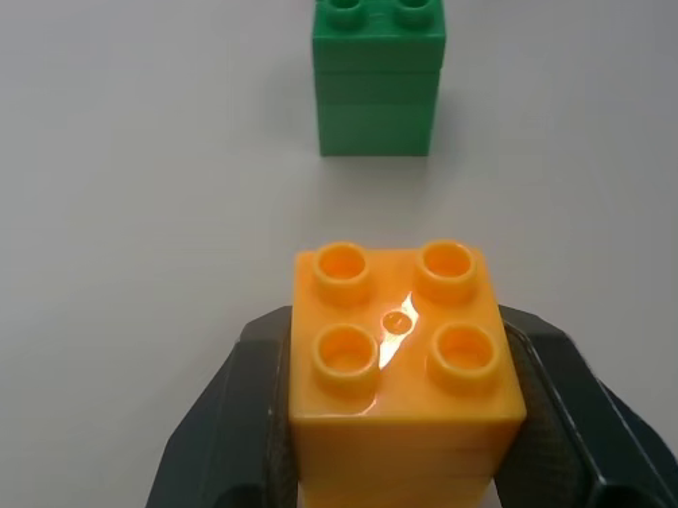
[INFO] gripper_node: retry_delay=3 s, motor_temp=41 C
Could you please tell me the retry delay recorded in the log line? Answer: 3 seconds
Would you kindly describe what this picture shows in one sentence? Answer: A shiny yellow-orange toy block sits between two dark gripper fingers, with a green toy block farther away on a pale, plain surface.
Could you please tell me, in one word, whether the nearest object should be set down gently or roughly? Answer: Gently
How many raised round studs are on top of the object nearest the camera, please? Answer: Four studs
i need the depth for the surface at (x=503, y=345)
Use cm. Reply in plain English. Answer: It's 7.8 cm away.
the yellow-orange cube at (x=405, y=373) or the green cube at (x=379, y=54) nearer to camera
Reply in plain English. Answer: It looks like the yellow-orange cube is nearer.
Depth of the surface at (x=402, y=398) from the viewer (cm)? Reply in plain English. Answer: It's roughly 7.0 cm from the lens.
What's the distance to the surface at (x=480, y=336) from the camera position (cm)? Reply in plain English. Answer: Estimated at 7.3 cm.
